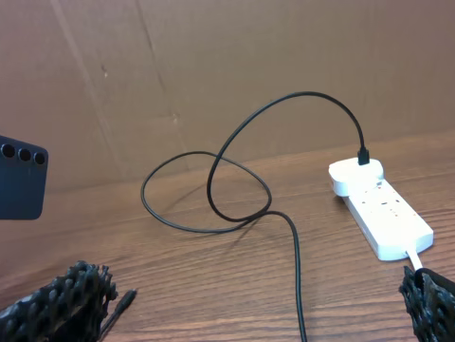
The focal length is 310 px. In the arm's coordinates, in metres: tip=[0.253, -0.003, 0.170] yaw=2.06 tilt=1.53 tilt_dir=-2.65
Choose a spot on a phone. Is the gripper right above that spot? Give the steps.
Phone: pixel (4, 162)
Going straight down, the gripper lands: below the image
Offset right in the image ≈ -0.243 m
Offset up in the image ≈ 0.182 m
Image right, in the arm's axes = (cos(yaw), sin(yaw)) = (cos(2.06), sin(2.06)) = (-0.470, 0.883)
Image up, in the arm's axes = (-sin(yaw), cos(yaw)) = (-0.883, -0.470)
Move = offset right × image right + offset up × image up = -0.243 × (-0.470, 0.883) + 0.182 × (-0.883, -0.470) = (-0.046, -0.300) m
Goal = tip + move = (0.253, -0.003) + (-0.046, -0.300) = (0.207, -0.303) m
Distance to move = √((-0.046)² + (-0.300)²) = 0.304 m
Lined up (within 0.02 m)? 0.304 ≥ 0.02, so no
